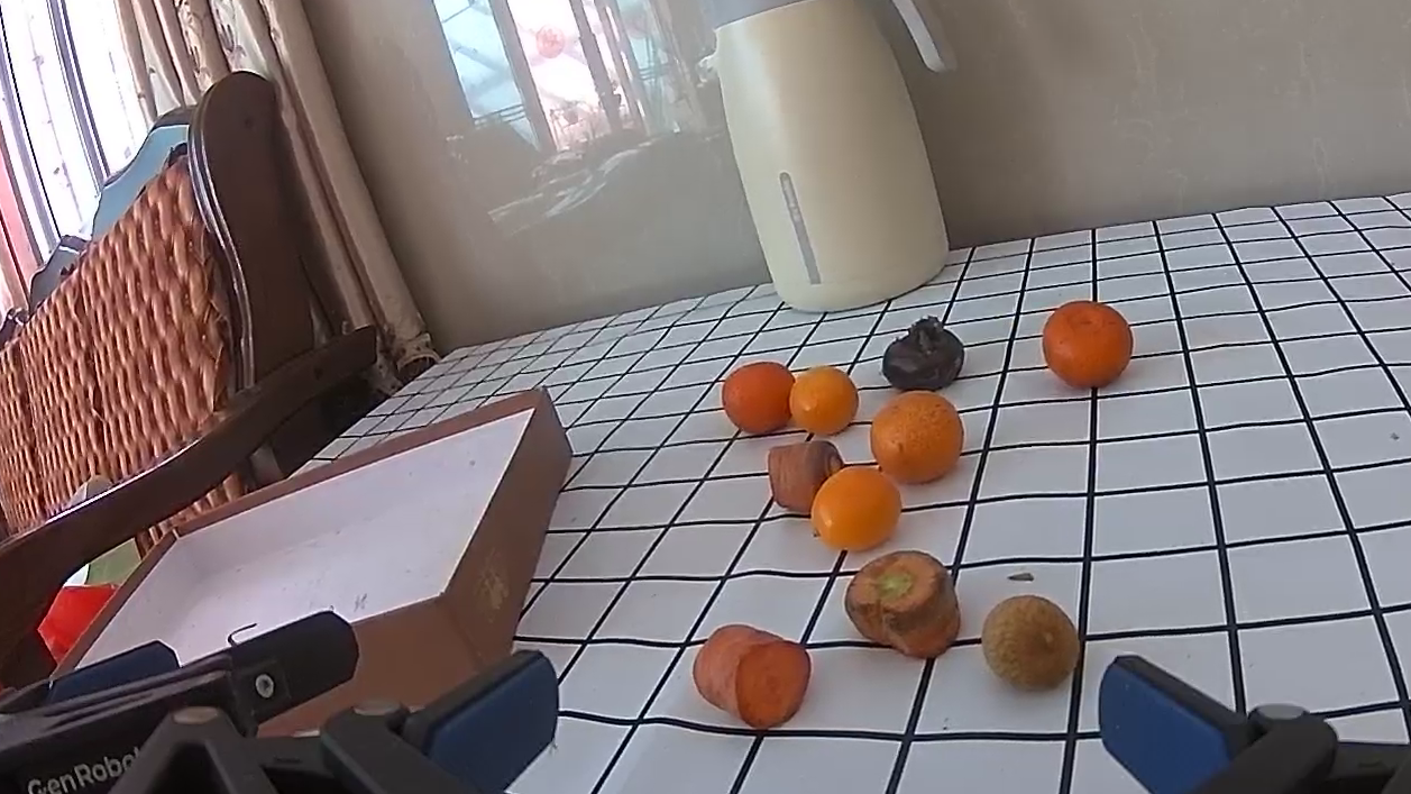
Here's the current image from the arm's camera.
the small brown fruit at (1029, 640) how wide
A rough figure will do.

Width-wise, the small brown fruit at (1029, 640) comes in at 3 centimeters.

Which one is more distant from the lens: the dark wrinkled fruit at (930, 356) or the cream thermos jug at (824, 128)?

Ranking the dark wrinkled fruit at (930, 356) and the cream thermos jug at (824, 128) by depth, the farther comes out as the cream thermos jug.

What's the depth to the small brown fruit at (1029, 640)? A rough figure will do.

Seen from the camera, the small brown fruit at (1029, 640) lies at a depth of 23 centimeters.

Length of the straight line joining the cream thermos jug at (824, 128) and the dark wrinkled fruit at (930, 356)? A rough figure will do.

In the real scene, the cream thermos jug at (824, 128) and the dark wrinkled fruit at (930, 356) are separated by 20 centimeters, point to point.

